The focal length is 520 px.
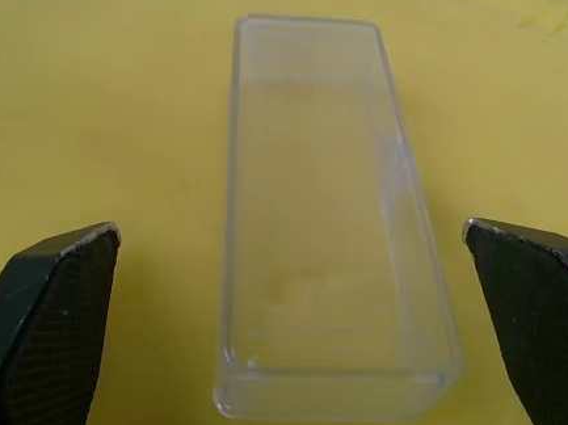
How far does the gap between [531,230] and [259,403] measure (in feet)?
0.18

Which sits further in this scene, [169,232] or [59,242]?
[169,232]

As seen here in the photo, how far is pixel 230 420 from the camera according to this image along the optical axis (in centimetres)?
8.7

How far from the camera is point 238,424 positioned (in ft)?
0.28

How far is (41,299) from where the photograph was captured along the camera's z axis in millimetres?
64

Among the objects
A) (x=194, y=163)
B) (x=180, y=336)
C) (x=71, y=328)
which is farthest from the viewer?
(x=194, y=163)

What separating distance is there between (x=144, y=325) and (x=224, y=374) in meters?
0.02

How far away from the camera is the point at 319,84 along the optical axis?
0.14 m

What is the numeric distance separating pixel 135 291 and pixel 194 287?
0.01 meters

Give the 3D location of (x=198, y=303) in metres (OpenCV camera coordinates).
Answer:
(-0.017, 0.018, 0.099)

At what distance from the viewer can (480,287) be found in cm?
10.7

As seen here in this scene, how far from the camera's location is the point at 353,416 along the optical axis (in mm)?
88

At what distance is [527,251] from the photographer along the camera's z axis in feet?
0.27

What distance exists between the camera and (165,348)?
92 mm

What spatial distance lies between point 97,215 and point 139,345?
31 millimetres

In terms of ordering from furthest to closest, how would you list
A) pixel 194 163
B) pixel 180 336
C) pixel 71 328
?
pixel 194 163 > pixel 180 336 > pixel 71 328

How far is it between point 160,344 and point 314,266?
36mm

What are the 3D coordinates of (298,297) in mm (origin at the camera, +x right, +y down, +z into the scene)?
(3, 17, 105)

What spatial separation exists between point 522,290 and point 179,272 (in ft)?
0.20

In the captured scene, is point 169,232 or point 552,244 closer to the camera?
point 552,244

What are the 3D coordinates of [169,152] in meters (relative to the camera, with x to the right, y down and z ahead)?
(-0.027, -0.014, 0.121)

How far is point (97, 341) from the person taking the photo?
0.08 metres
